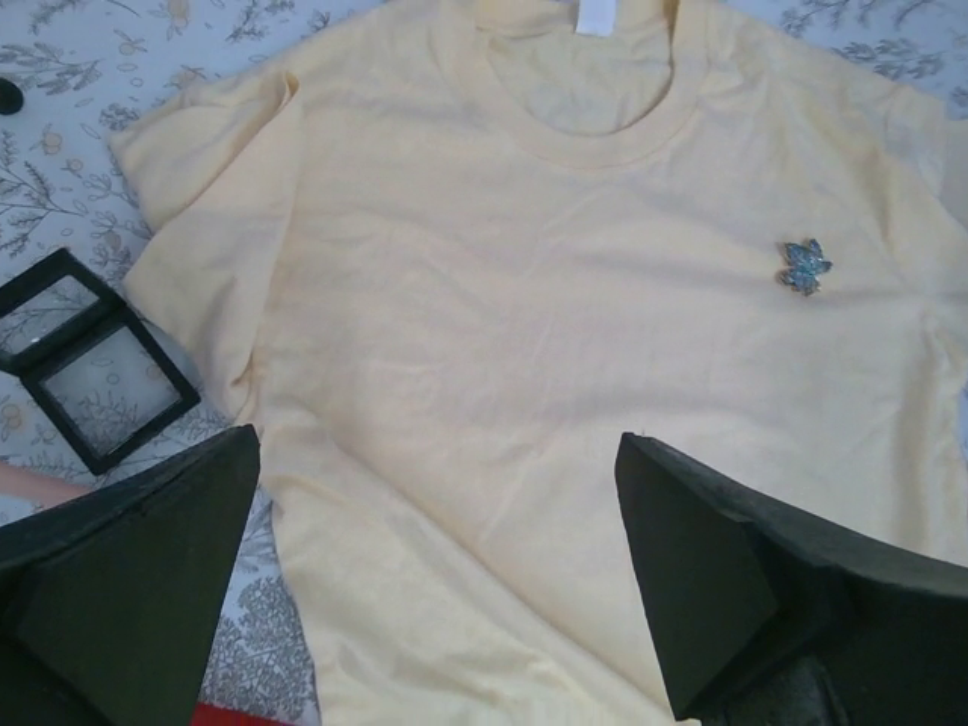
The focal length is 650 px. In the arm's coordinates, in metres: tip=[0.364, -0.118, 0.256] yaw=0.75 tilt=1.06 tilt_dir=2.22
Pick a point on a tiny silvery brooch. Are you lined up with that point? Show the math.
Tiny silvery brooch: at (806, 263)
Going straight down, the gripper lands at: (368, 474)
Error right in the image ≈ 0.299 m
Error up in the image ≈ 0.145 m
Image right, in the arm's axes = (cos(yaw), sin(yaw)) = (cos(0.75), sin(0.75)) = (0.732, 0.682)
Image up, in the arm's axes = (-sin(yaw), cos(yaw)) = (-0.682, 0.732)
Move = error right × image right + error up × image up = 0.299 × (0.732, 0.682) + 0.145 × (-0.682, 0.732) = (0.120, 0.310) m
New position = tip + move = (0.364, -0.118) + (0.120, 0.310) = (0.484, 0.192) m
Distance to move = √(0.120² + 0.310²) = 0.332 m
Lined up (within 0.02 m)? 0.332 ≥ 0.02, so no
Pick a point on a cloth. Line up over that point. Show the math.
Cloth: at (474, 207)
Going straight down, the gripper lands at: (368, 474)
Error right in the image ≈ 0.063 m
Error up in the image ≈ 0.168 m
Image right, in the arm's axes = (cos(yaw), sin(yaw)) = (cos(0.75), sin(0.75)) = (0.732, 0.682)
Image up, in the arm's axes = (-sin(yaw), cos(yaw)) = (-0.682, 0.732)
Move = error right × image right + error up × image up = 0.063 × (0.732, 0.682) + 0.168 × (-0.682, 0.732) = (-0.068, 0.166) m
New position = tip + move = (0.364, -0.118) + (-0.068, 0.166) = (0.296, 0.048) m
Distance to move = √((-0.068)² + 0.166²) = 0.179 m
Lined up before moving (within 0.02 m)? 0.179 ≥ 0.02, so no
